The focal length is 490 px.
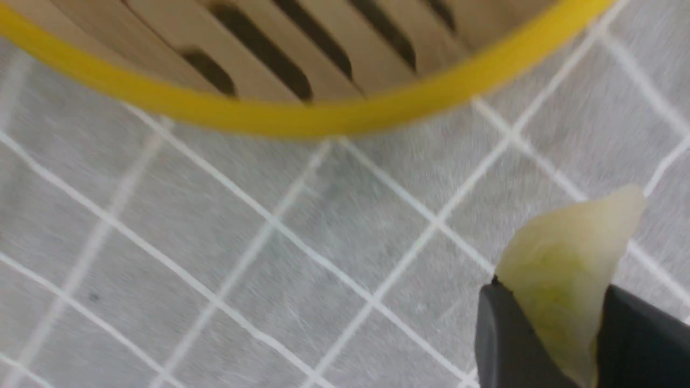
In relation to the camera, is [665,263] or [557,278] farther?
[665,263]

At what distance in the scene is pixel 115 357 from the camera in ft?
0.686

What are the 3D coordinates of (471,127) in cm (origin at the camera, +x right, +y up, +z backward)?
(4.2, 2.7, -17.6)

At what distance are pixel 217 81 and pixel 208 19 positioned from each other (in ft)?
0.064

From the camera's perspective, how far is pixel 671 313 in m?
0.191

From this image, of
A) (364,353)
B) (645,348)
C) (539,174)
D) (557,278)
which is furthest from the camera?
(364,353)

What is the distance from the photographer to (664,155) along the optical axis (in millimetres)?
176

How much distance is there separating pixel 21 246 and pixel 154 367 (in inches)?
2.88

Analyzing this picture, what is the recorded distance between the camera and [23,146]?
7.35 inches

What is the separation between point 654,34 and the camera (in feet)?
0.537

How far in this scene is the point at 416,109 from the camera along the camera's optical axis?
0.127m

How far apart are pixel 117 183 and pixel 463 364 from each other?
155mm

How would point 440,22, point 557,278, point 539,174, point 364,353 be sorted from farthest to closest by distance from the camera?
point 364,353, point 539,174, point 440,22, point 557,278

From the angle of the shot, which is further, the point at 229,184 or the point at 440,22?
the point at 229,184

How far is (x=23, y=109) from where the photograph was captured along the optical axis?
0.182m

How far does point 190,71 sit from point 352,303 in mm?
105

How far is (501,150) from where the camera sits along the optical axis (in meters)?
0.178

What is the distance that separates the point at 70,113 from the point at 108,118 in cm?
1.4

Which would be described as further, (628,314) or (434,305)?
(434,305)

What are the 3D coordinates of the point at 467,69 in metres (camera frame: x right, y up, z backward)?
(0.028, 0.034, -0.124)

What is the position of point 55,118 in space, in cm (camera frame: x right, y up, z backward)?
(-11.1, 3.1, -18.3)

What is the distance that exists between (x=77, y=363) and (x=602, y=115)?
23.2cm

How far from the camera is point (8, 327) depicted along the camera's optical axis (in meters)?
0.209
